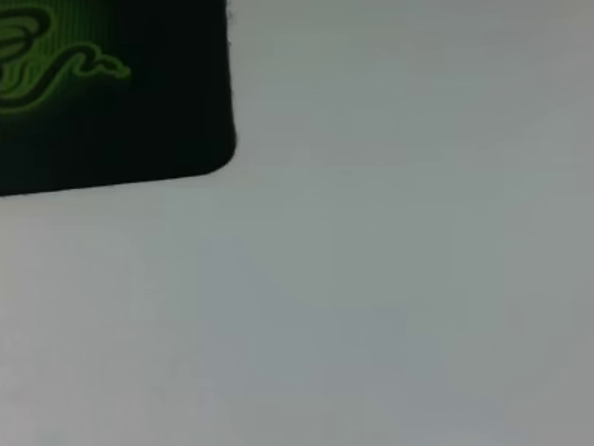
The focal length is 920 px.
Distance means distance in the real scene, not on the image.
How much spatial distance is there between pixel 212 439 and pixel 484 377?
122 millimetres

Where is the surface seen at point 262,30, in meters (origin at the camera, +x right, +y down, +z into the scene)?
(-0.021, -0.115, 0.552)

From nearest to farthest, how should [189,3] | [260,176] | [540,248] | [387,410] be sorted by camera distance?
[387,410] < [540,248] < [260,176] < [189,3]

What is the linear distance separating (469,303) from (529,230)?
5.3 cm

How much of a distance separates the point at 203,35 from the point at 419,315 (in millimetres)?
229

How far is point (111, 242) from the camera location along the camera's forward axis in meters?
0.462

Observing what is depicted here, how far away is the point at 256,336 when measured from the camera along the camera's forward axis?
1.392ft

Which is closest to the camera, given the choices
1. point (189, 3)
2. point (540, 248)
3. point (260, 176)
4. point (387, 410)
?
point (387, 410)

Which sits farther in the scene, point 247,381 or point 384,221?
point 384,221

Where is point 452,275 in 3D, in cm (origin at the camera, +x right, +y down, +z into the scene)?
(7.5, 2.5, 43.9)

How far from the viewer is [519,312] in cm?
42.6

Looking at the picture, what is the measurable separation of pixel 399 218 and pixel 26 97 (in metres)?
0.224

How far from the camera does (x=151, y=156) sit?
0.495 metres

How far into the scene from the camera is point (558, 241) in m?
0.449

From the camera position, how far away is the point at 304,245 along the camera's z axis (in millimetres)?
454

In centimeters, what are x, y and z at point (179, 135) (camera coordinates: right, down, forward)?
(-6.4, -4.8, 50.3)

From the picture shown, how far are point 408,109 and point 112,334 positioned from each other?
7.94 inches

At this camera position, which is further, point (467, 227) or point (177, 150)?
point (177, 150)

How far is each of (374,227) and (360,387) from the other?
3.48 inches

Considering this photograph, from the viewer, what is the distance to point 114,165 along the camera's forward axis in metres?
0.492

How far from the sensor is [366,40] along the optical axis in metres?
0.543

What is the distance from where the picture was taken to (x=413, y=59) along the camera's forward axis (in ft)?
1.738
